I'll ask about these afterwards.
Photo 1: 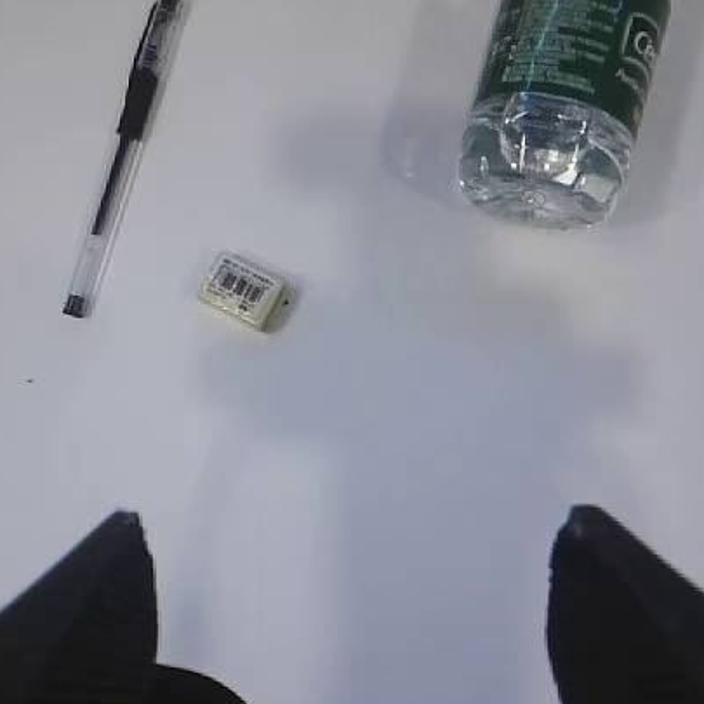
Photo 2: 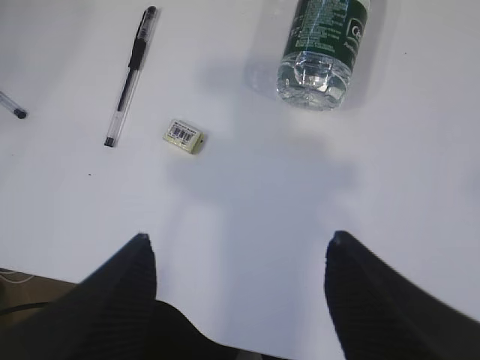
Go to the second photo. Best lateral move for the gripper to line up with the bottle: right.
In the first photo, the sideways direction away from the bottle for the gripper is left.
